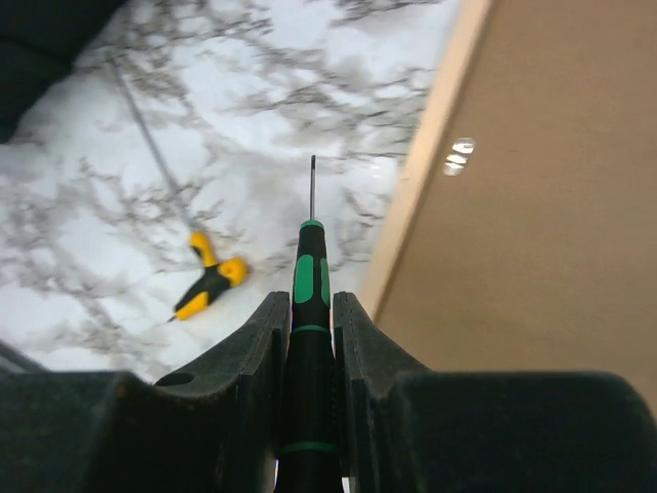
direct distance the surface at <38, 196>–the surface at <226, 103> (cm) = 24.8
the surface at <226, 103> depth value (cm) = 31.6
distance from the surface at <369, 268> to the surface at <237, 107> (cm) = 16.5
